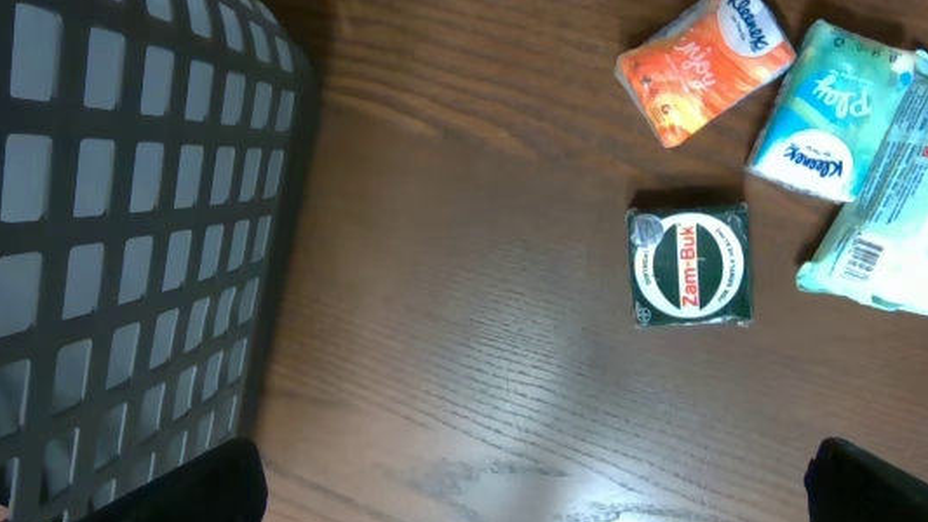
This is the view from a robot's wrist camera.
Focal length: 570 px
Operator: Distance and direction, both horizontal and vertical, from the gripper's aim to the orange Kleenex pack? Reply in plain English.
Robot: The move is 0.091 meters right and 0.049 meters up.
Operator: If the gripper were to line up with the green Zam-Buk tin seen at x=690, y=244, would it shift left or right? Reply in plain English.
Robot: The answer is right.
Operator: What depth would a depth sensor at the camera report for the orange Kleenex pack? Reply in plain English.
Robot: About 0.268 meters from the camera.
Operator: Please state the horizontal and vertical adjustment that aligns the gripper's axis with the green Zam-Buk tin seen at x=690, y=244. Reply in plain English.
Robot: To line the gripper up with the green Zam-Buk tin seen at x=690, y=244 in its own frame, it should move 0.083 meters right and 0.044 meters down.
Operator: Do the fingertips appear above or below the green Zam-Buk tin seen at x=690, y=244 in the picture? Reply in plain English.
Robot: The fingertips appear below the green Zam-Buk tin seen at x=690, y=244 in the picture.
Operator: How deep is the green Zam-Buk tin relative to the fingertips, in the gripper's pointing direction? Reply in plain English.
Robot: Still 0.199 meters.
